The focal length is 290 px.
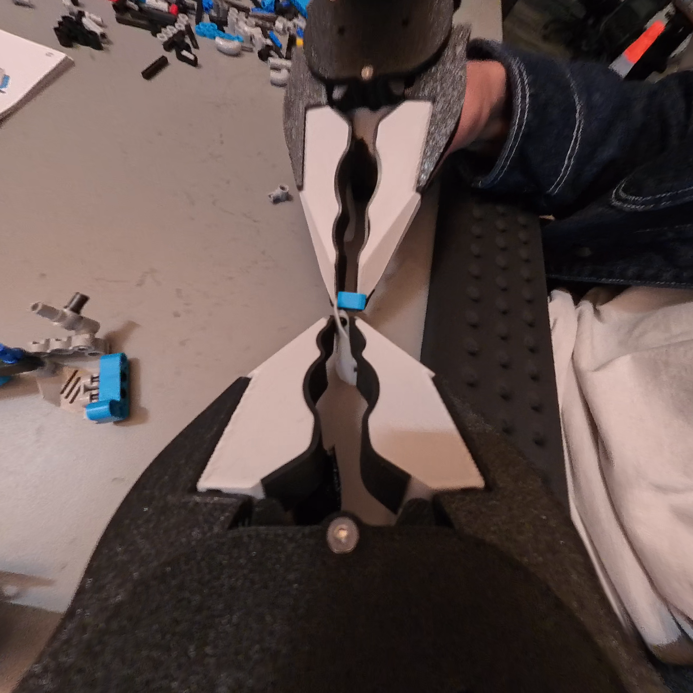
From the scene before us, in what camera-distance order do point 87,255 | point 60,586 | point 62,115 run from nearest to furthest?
point 60,586
point 87,255
point 62,115

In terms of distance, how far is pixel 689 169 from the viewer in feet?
0.661

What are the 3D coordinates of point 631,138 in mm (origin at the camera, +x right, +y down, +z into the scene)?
(232, -170, 237)

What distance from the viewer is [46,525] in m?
0.112

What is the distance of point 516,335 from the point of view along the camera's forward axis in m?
0.203

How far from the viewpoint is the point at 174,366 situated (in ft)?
0.486

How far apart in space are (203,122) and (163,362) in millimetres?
190

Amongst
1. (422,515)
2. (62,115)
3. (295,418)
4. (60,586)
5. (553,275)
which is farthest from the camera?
(553,275)

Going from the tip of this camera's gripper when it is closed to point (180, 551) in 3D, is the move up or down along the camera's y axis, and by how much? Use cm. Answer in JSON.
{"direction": "down", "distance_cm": 5.1}

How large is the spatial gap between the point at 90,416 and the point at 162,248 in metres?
0.101

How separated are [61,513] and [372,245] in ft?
0.575

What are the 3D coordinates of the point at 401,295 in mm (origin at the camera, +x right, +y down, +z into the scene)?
(40, -38, 212)

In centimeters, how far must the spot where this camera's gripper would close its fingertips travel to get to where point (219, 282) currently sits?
8.2

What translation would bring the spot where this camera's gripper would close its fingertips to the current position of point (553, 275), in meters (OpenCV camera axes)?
(0.222, -0.062, 0.160)

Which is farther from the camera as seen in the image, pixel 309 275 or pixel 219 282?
pixel 309 275

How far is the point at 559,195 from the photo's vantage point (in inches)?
9.94

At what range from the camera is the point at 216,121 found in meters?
0.223

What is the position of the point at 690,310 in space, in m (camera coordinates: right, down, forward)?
(0.267, -0.028, 0.226)

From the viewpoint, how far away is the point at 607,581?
223 millimetres

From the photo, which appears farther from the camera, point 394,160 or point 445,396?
point 394,160

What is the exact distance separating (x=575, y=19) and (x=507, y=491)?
5.199m

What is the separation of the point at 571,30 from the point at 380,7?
4897 mm

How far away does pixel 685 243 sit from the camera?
0.736 ft

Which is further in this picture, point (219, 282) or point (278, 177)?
point (278, 177)

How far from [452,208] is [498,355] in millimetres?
136

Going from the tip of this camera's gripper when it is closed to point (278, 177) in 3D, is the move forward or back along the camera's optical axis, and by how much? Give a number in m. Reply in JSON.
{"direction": "forward", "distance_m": 0.067}

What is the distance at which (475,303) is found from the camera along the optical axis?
0.204 metres
